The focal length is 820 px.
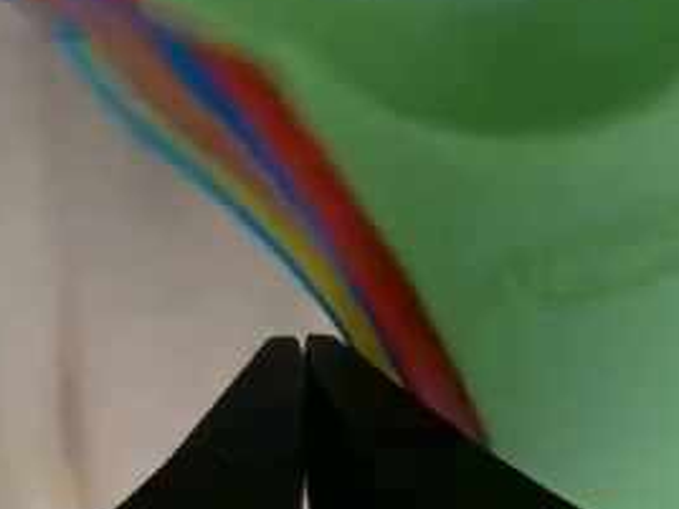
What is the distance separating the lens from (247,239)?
14.6 cm

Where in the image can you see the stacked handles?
(404,355)

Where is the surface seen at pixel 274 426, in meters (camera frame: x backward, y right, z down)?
(-0.078, -0.006, 0.016)

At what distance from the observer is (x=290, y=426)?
78mm

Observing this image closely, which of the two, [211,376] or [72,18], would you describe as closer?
[72,18]

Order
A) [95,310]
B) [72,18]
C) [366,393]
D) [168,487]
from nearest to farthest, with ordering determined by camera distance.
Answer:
[168,487], [366,393], [72,18], [95,310]

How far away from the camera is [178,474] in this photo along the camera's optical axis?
67mm

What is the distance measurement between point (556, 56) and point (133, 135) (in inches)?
2.82

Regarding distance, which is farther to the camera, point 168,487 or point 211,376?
point 211,376

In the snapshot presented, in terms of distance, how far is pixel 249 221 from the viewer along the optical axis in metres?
0.144

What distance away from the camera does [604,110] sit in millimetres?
142

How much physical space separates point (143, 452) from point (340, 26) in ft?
0.289

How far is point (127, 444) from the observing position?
0.156 m

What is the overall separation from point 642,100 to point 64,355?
4.33 inches

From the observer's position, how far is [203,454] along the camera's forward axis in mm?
71

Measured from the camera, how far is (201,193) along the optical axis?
0.141 m

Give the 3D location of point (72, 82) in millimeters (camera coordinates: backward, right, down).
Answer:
(-130, -44, -29)

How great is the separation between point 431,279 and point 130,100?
0.058 meters
